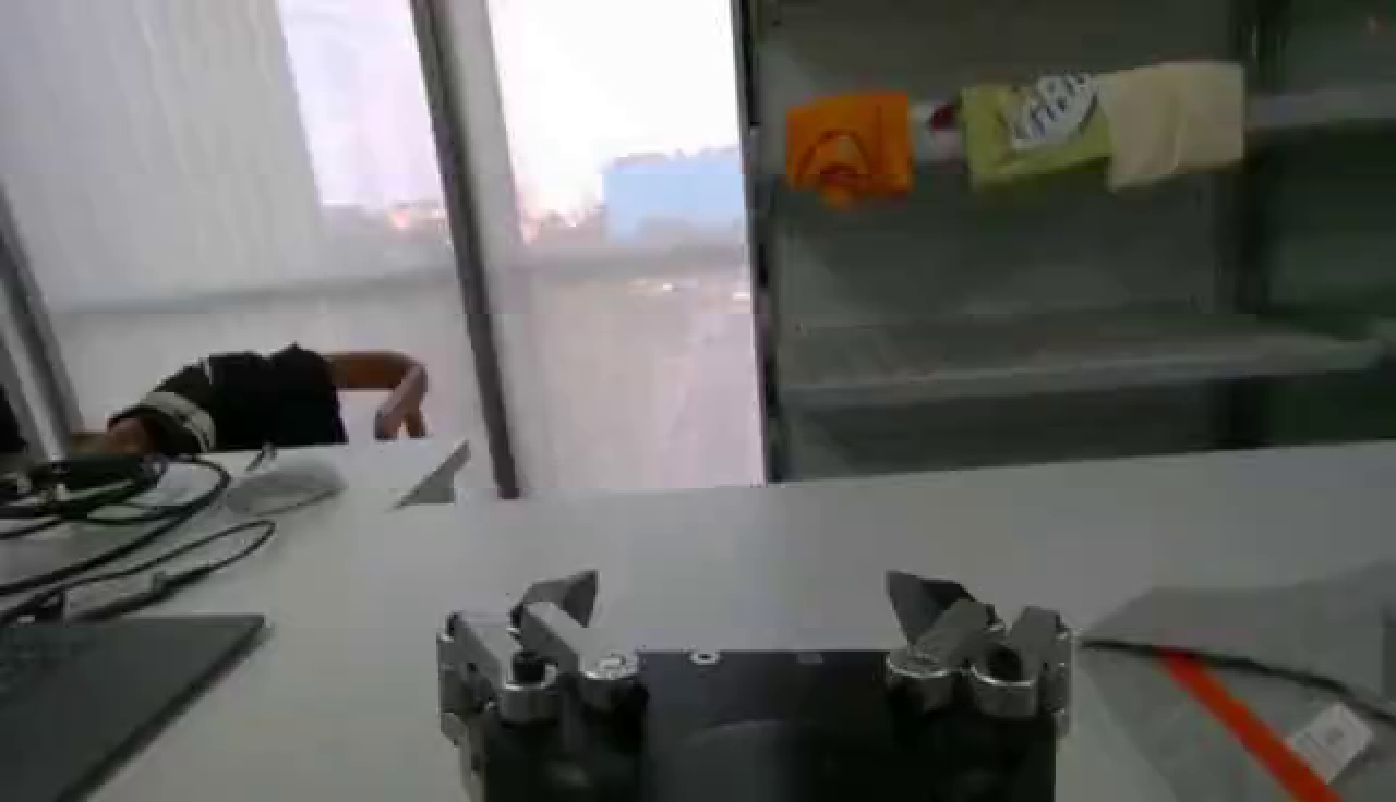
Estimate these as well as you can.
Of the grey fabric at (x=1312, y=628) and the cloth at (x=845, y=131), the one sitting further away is the cloth.
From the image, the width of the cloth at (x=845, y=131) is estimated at 177 millimetres.
